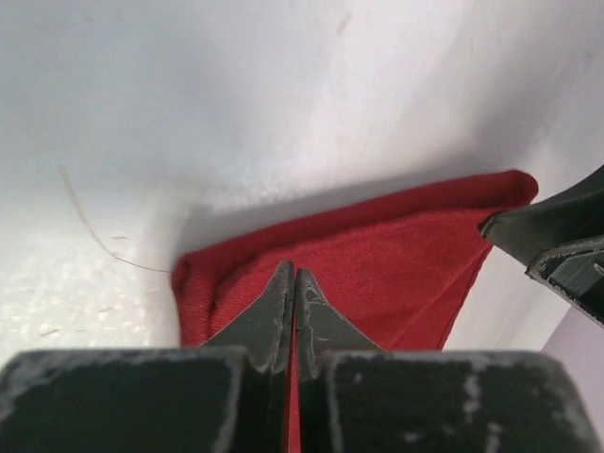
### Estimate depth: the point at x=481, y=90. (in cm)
It's about 23 cm away.

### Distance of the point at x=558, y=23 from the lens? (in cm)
The point at x=558, y=23 sits about 25 cm away.

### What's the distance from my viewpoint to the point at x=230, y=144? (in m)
0.14 m, roughly.

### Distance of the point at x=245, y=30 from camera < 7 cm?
No

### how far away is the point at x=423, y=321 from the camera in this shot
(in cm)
The camera is 30 cm from the point at x=423, y=321.

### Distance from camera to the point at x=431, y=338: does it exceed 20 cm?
Yes

